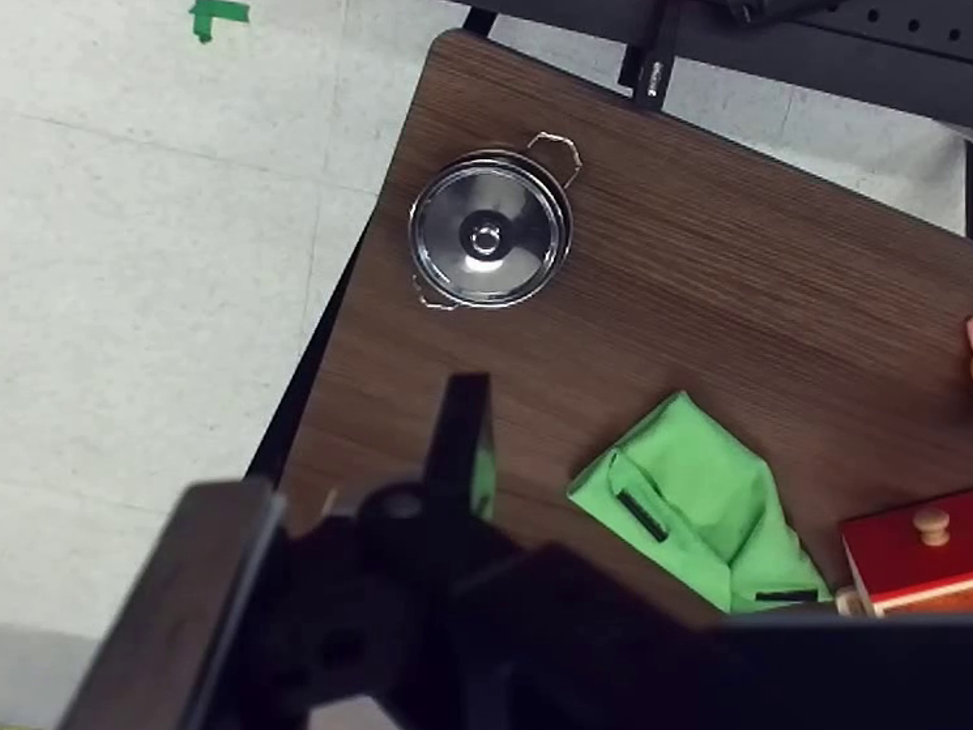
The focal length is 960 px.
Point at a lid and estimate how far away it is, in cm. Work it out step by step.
Pixel: (486, 218)
Endpoints: (433, 287), (540, 180)
Size in the image = sqrt((540 - 433)**2 + (287 - 180)**2) = 151 px
Actual size ~ 9.4 cm
Depth = focal length * actual size / size in the image = 960 * 9.4 / 151 = 59.8 cm
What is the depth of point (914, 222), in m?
0.62
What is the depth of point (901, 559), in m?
0.64
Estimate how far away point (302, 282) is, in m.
1.44
